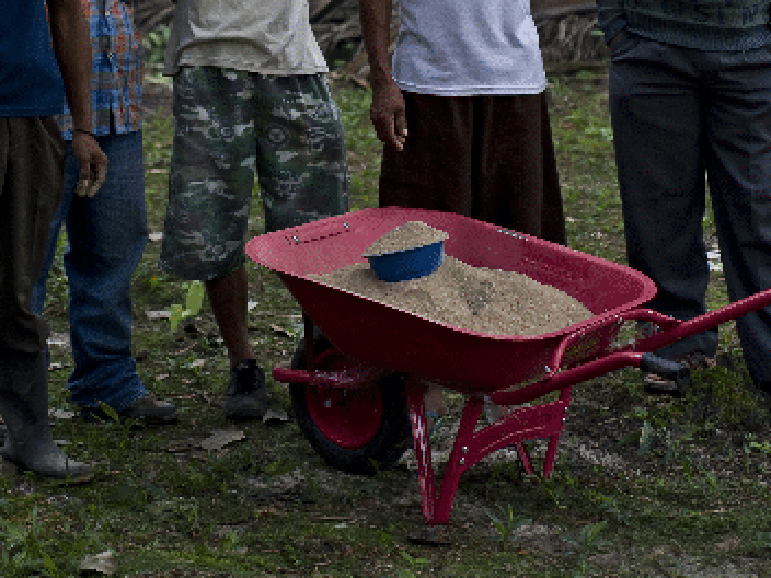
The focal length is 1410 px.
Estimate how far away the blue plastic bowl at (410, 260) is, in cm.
372.1
